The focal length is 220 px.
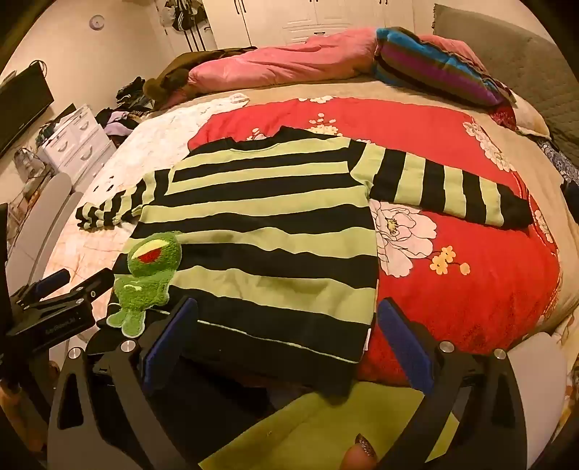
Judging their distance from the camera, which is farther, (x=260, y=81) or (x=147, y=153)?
(x=260, y=81)

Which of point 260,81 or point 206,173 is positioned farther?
point 260,81

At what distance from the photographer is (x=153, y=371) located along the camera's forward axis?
65 millimetres

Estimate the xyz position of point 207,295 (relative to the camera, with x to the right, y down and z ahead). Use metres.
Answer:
(-0.106, 0.077, 0.277)

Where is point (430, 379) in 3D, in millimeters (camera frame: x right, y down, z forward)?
(52, 52, 57)

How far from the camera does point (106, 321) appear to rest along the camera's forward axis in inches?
8.42

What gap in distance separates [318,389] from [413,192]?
31.1 cm

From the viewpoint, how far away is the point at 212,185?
0.409m

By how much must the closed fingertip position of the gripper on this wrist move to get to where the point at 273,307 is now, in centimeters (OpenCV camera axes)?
(-1.8, 4.7, 12.7)

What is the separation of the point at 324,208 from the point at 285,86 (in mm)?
726

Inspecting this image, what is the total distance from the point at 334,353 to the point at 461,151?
20.00 inches

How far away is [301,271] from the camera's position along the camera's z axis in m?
0.263

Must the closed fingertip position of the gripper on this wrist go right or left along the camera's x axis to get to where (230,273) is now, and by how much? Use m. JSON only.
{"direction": "left", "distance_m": 0.078}

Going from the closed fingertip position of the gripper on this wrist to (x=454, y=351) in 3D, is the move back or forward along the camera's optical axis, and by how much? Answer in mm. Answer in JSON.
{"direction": "back", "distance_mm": 69}

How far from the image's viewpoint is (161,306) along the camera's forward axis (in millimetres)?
247

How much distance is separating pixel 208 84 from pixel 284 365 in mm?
1161

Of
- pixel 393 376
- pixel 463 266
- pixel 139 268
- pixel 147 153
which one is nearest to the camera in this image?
pixel 393 376

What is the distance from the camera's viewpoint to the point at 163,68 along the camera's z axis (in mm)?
2120

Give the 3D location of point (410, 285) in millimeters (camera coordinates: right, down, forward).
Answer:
(151, 57, 238)

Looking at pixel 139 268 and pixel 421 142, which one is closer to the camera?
pixel 139 268

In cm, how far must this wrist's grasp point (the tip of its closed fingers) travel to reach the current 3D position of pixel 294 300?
13.2

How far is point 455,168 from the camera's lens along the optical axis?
33.8 centimetres

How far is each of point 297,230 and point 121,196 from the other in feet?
1.635

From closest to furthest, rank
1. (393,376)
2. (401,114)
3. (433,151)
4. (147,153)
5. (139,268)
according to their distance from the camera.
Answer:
(393,376)
(139,268)
(433,151)
(401,114)
(147,153)

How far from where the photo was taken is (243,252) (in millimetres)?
296

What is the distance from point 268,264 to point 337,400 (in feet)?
0.617

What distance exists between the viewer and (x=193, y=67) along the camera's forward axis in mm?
843
